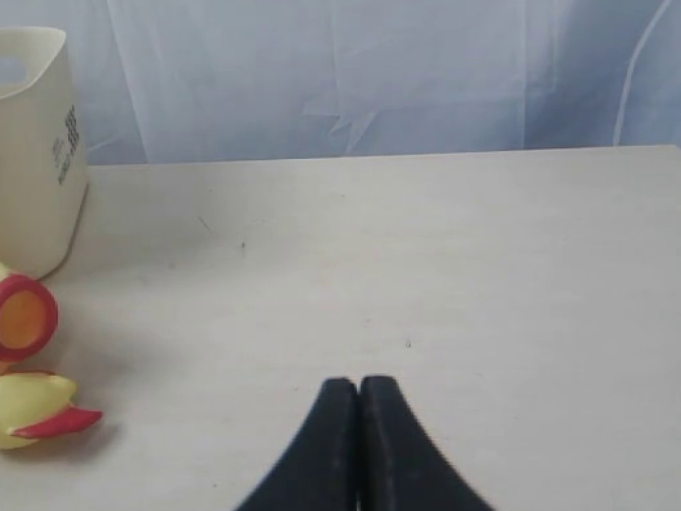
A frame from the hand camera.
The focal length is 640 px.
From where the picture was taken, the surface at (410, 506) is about 7.5 cm away.
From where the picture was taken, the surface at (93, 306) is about 46.8 cm away.
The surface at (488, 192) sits 59.2 cm from the camera.
